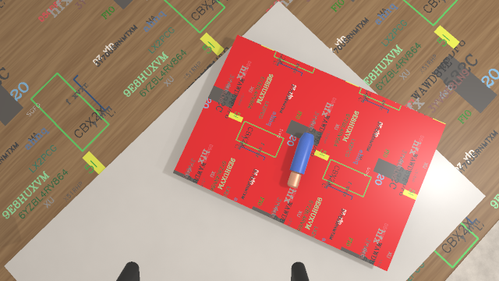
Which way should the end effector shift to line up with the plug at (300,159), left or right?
Right.
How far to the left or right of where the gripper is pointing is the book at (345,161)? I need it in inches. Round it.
Right: 4in.
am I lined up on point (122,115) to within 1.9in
No.
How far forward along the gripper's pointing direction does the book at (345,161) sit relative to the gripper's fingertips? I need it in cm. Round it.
Approximately 18cm.
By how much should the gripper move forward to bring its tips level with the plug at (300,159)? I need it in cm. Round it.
Approximately 17cm.
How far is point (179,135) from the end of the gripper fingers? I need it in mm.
Approximately 213mm.
